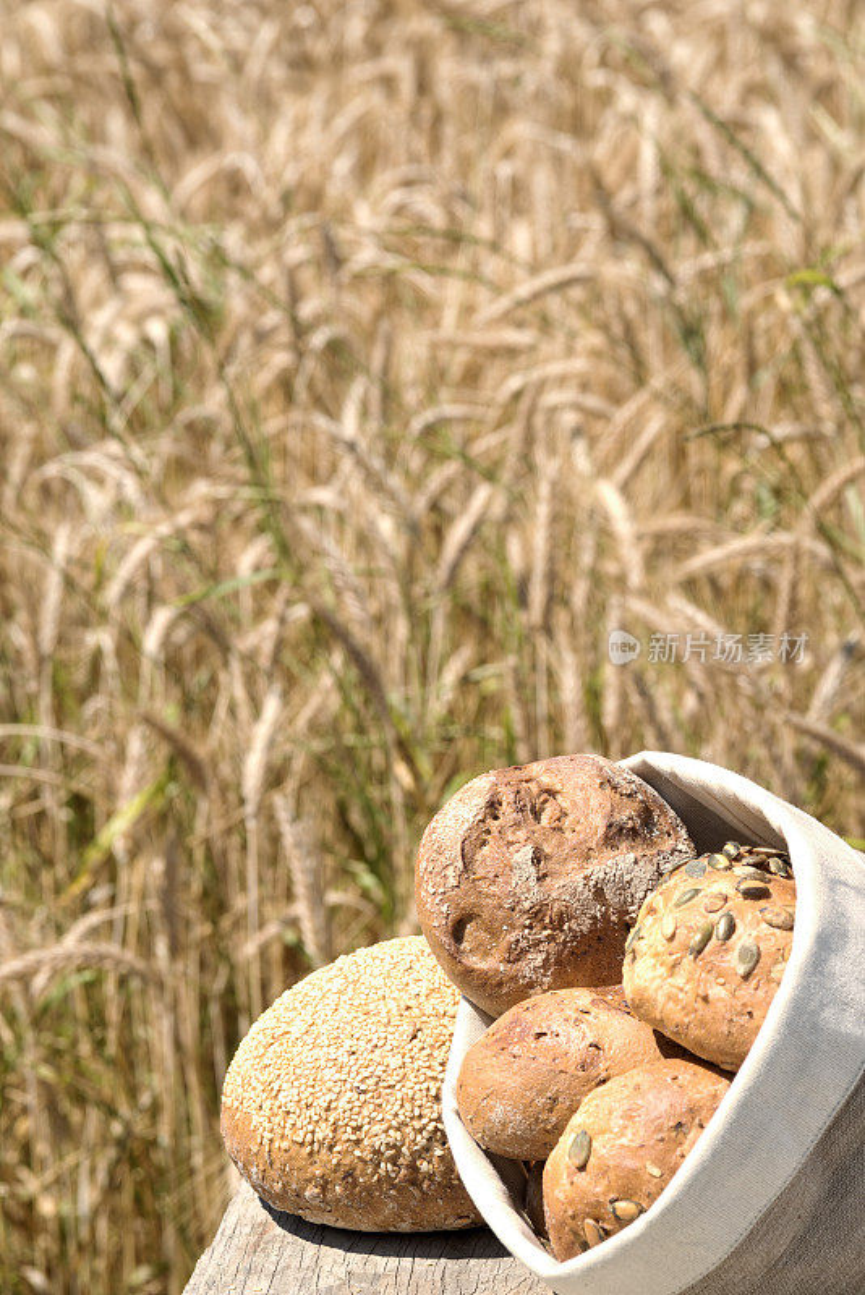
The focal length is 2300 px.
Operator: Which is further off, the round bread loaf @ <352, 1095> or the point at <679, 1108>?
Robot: the round bread loaf @ <352, 1095>
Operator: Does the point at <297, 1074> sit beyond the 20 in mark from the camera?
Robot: yes
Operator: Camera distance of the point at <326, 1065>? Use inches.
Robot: about 33.1 in
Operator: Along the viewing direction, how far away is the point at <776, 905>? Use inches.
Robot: about 28.4 in
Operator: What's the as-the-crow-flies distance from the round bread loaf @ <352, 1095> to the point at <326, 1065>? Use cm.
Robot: about 1.7 cm
